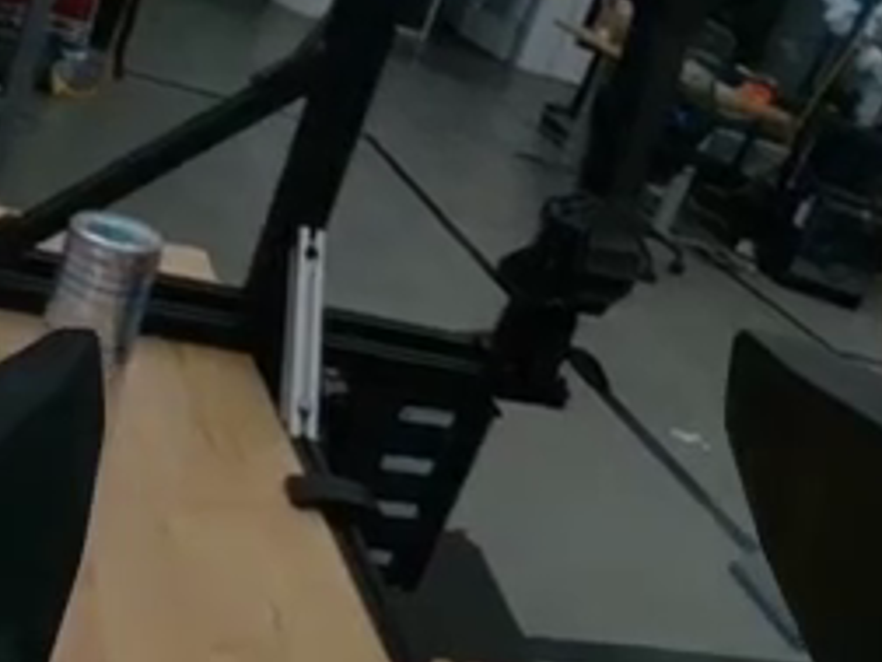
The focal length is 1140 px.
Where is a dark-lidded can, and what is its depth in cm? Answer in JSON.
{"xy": [106, 271], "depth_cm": 60.4}
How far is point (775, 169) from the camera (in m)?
5.30
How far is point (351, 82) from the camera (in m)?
0.80
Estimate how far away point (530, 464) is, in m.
2.87
